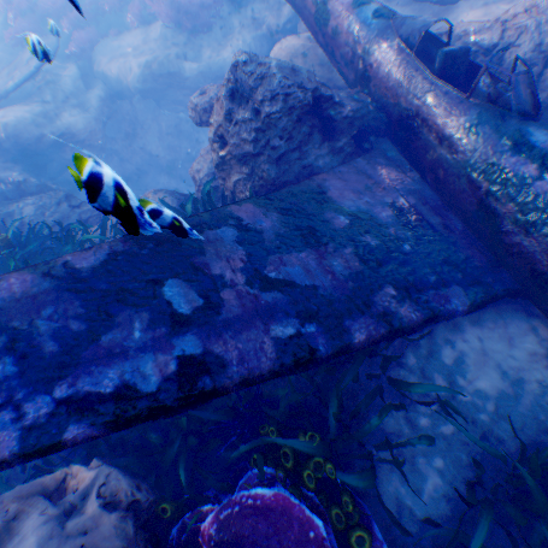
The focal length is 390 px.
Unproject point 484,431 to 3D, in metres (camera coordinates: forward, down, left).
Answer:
(4.12, 1.54, -2.07)

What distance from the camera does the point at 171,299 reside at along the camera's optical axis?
12.2ft

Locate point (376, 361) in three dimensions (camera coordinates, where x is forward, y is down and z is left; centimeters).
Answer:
(463, 99, -116)

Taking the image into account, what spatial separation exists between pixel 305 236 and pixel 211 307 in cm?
158

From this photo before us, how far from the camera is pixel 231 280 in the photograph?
4.03m

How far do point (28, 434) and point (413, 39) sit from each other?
6.09m

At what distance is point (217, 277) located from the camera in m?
4.01

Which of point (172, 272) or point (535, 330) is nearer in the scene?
point (172, 272)

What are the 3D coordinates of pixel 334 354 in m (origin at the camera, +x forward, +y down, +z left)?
(3.75, 0.74, -0.55)

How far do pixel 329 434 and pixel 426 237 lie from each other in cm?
263

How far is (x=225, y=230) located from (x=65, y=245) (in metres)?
3.37

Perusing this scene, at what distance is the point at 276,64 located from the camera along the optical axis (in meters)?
4.94

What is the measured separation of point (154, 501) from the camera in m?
3.73

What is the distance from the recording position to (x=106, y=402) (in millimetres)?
2868

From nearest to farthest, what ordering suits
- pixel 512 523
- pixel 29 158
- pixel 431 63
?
pixel 512 523
pixel 431 63
pixel 29 158

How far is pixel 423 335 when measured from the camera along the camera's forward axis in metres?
4.47

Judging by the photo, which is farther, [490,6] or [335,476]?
[490,6]

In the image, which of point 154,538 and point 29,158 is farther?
point 29,158

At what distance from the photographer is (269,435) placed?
4.19 m

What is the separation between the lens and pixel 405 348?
4227 millimetres

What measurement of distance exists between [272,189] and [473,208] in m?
2.68

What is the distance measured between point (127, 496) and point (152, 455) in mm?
1102

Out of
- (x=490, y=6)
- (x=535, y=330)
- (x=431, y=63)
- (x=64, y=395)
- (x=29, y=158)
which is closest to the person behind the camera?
(x=64, y=395)
